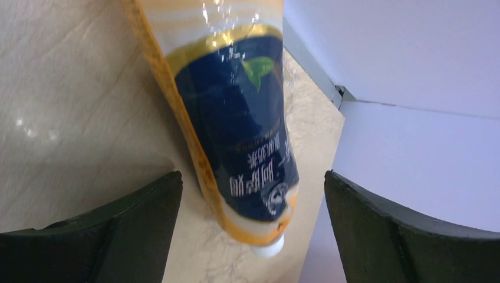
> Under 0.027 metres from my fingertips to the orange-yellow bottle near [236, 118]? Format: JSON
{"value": false}
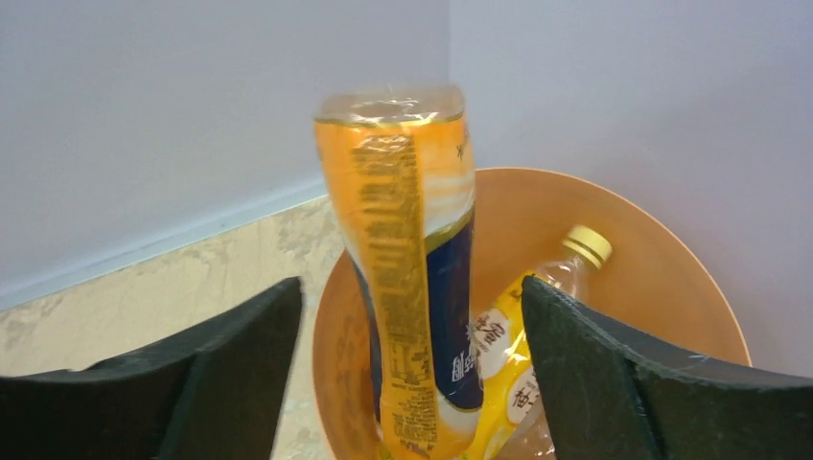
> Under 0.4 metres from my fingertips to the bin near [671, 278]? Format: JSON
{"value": true}
